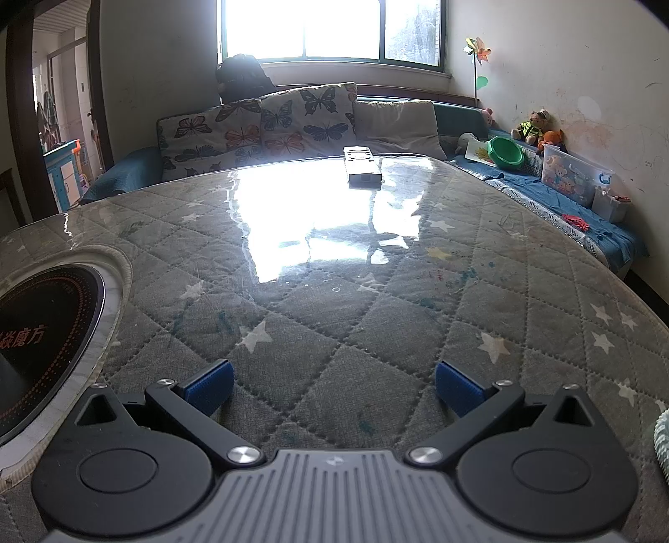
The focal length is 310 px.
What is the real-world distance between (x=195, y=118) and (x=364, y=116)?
0.994 meters

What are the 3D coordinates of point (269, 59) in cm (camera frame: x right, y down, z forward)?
(-52.6, -189.9, 204.3)

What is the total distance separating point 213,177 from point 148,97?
5.555 ft

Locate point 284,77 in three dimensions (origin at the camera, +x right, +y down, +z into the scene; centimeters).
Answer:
(-39.2, -169.4, 207.4)

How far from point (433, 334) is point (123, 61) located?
7.319ft

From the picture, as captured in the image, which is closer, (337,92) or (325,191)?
(325,191)

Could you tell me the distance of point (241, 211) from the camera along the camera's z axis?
335mm

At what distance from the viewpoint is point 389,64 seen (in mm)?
2294

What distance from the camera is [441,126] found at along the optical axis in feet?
6.220

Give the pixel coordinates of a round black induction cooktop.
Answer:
[42,334]

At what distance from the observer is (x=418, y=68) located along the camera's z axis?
7.723ft

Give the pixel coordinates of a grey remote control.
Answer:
[362,166]

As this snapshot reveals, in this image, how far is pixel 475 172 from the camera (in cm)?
154.7

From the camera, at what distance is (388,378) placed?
0.157 m

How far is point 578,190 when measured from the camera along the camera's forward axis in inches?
50.99

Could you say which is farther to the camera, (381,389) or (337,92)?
(337,92)

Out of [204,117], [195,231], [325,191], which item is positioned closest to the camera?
[195,231]

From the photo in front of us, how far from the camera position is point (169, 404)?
0.074 meters

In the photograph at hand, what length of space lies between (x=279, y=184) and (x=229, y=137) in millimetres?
1381
